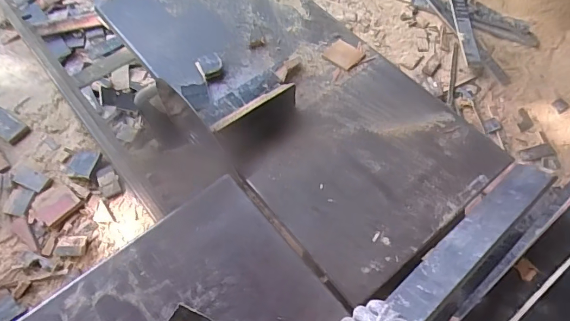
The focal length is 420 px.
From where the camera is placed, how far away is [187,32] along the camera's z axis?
34.61 inches

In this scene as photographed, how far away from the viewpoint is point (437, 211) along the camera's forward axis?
0.697 meters

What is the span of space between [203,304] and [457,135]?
519 mm

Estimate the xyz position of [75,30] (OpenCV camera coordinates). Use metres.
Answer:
(-0.750, -0.466, 1.518)

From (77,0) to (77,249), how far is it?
126.1 cm

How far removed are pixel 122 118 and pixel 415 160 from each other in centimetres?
104.9

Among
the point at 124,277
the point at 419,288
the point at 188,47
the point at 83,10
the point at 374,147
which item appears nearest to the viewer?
the point at 419,288

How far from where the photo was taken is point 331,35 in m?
0.879

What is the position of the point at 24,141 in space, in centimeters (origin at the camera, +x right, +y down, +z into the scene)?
(-52.6, -3.9, 85.7)

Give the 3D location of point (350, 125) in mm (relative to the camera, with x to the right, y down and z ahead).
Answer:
(119, -64, 771)

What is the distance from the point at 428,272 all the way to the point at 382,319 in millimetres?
112

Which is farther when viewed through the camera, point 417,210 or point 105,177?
point 105,177

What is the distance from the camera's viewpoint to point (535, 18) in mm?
1873

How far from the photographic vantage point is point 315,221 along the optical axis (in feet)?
2.254

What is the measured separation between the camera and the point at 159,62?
2.720ft

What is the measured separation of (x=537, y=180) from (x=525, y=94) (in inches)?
48.44

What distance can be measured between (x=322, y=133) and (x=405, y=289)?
0.306m

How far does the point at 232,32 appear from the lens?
877 mm

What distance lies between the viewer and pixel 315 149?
0.753 m

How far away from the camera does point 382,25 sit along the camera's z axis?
1.840 meters

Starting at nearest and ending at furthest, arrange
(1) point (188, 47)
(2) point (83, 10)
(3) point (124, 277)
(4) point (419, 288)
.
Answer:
(4) point (419, 288)
(3) point (124, 277)
(1) point (188, 47)
(2) point (83, 10)

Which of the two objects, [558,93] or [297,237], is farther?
[558,93]

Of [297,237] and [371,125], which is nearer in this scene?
[297,237]
